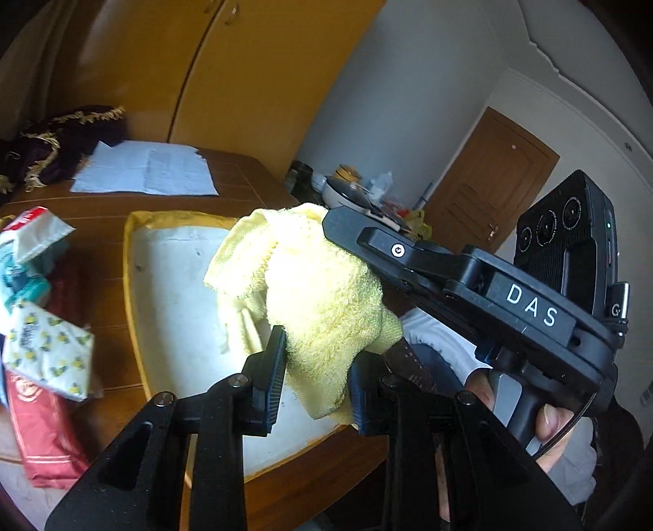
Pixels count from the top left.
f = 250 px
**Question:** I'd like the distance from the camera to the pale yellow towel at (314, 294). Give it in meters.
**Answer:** Approximately 0.106 m

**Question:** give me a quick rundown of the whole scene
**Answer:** A black gripper marked DAS is holding a fuzzy yellow cloth above a white tray with a yellow rim on a wooden table. Colorful packets sit on the left, with a folded light sheet and a dark gold-trimmed fabric item behind the tray. Wooden cabinets and a brown door are in the background, and a person's hand is visible at the right.

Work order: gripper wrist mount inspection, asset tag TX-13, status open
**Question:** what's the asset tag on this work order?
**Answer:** The asset tag is TX-13.

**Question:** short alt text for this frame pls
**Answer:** Gripper holding a yellow cloth over a tray

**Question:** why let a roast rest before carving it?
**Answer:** Resting helps the meat hold on to its juices, so less runs out when you slice it.

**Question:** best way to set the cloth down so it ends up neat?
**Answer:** Lower it slowly, then spread and fold it.

